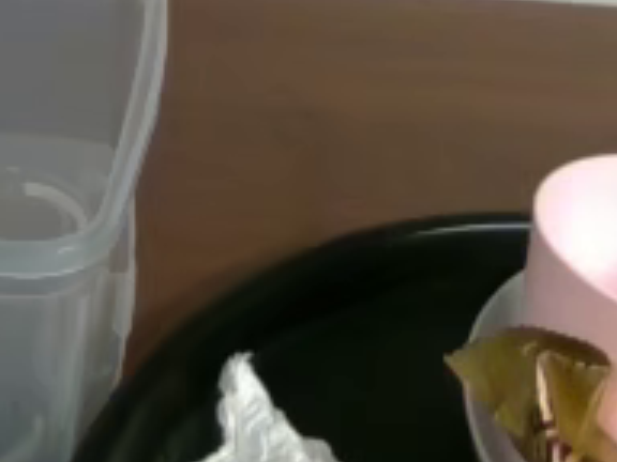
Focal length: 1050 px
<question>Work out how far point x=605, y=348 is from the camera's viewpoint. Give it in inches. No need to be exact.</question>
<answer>11</answer>
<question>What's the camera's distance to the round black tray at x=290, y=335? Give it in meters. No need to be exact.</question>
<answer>0.36</answer>
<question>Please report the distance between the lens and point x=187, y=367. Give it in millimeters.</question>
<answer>321</answer>
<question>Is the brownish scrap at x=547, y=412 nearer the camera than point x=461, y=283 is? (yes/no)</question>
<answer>Yes</answer>
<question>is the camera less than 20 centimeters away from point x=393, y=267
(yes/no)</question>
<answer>No</answer>
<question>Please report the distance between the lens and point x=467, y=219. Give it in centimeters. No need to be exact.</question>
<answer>41</answer>
